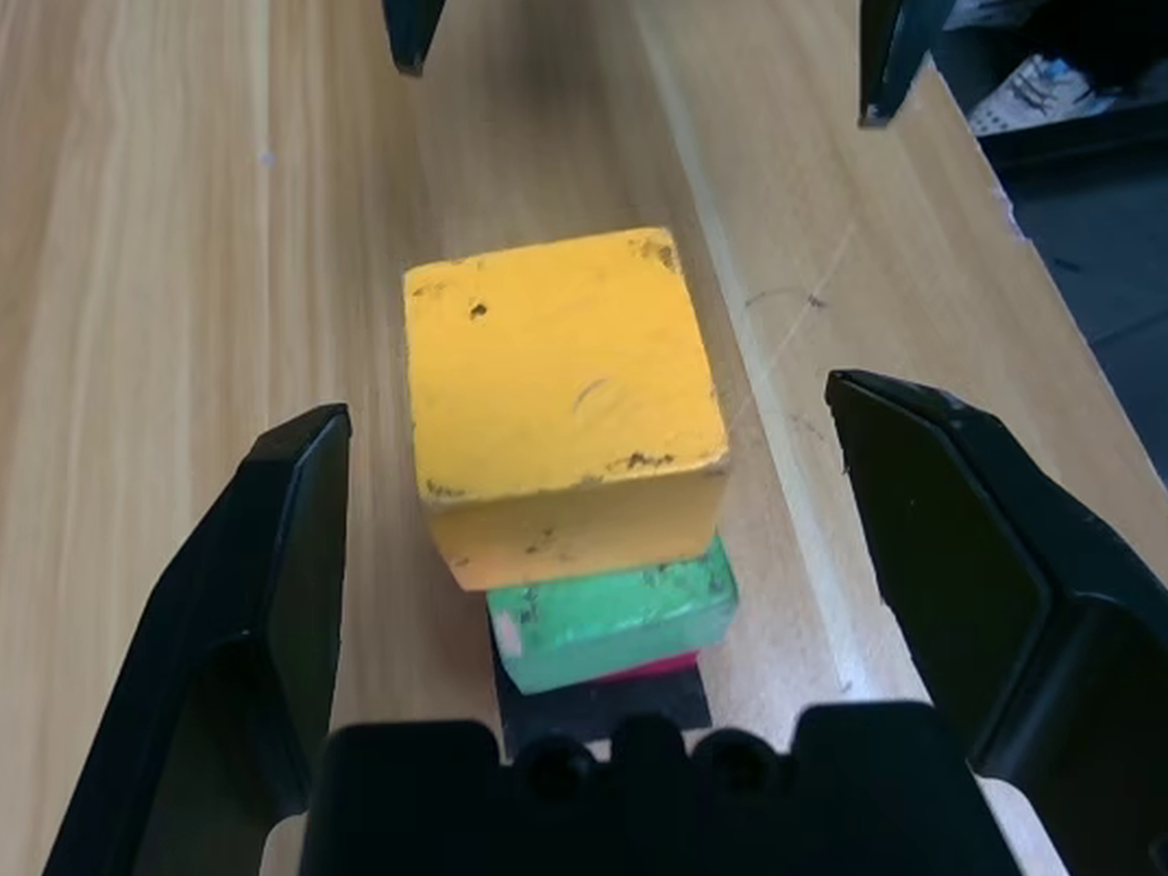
Pulling a blind down over this picture from the top, which disappears first: the green block at (565,630) or the yellow block at (569,439)? Answer: the yellow block
Scanning this photo from top to bottom, which of the yellow block at (569,439) or the green block at (565,630) do you reach last? Answer: the green block
